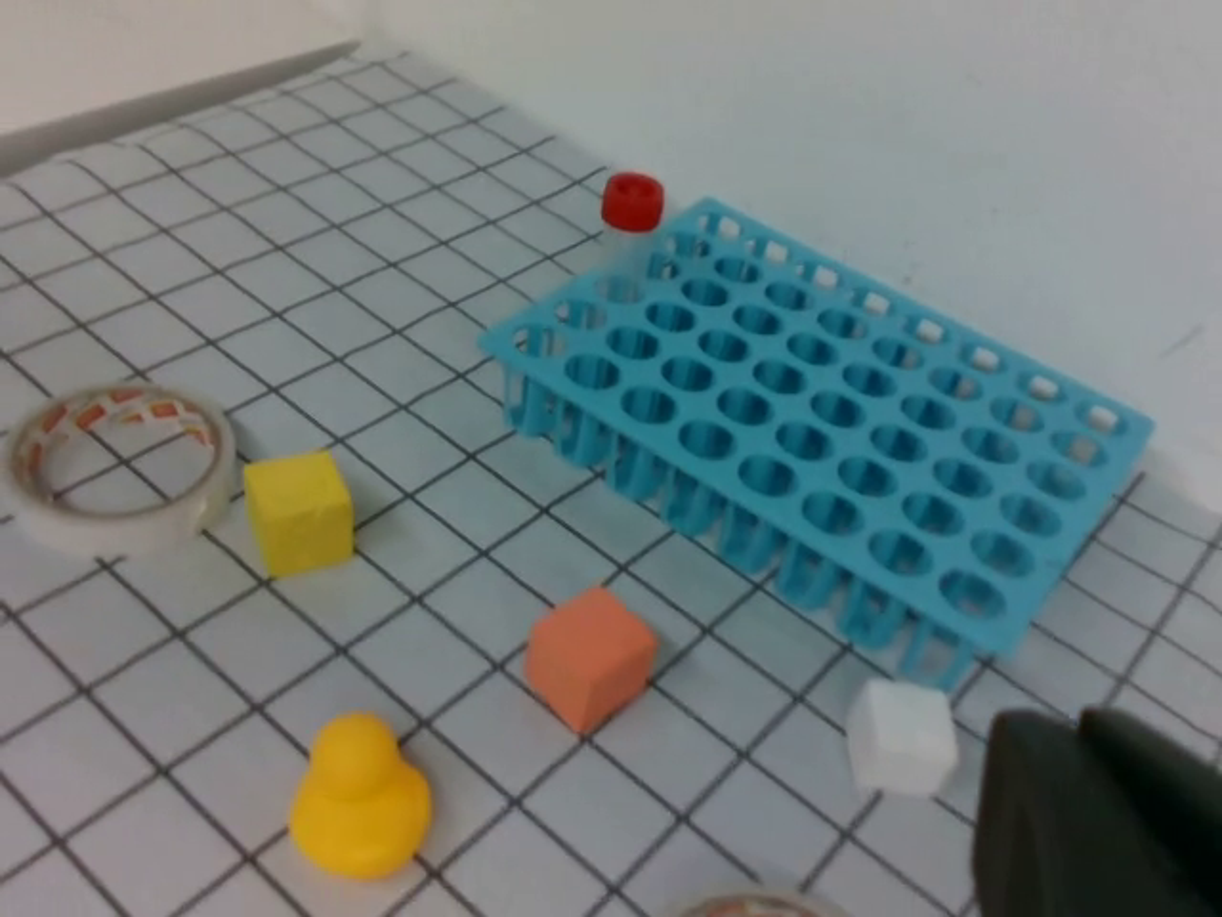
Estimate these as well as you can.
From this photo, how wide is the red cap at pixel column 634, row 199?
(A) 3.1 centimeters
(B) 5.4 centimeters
A
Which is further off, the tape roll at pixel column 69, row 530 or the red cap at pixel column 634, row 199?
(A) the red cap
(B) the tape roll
A
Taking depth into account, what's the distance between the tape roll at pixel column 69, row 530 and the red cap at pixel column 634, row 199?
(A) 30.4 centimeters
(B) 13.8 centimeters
A
